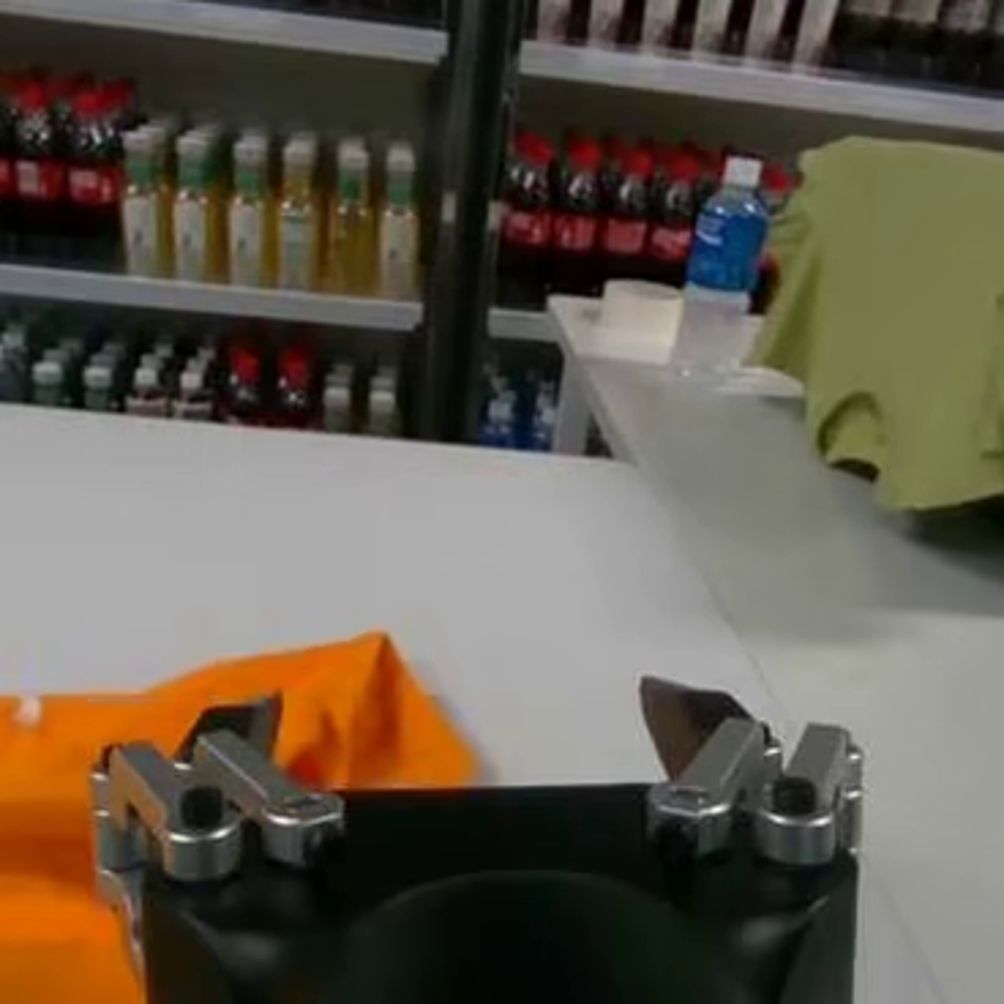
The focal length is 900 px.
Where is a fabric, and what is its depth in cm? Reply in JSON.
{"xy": [961, 255], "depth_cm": 51.6}
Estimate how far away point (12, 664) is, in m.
0.37
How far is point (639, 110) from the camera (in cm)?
141.9
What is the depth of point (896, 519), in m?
0.61
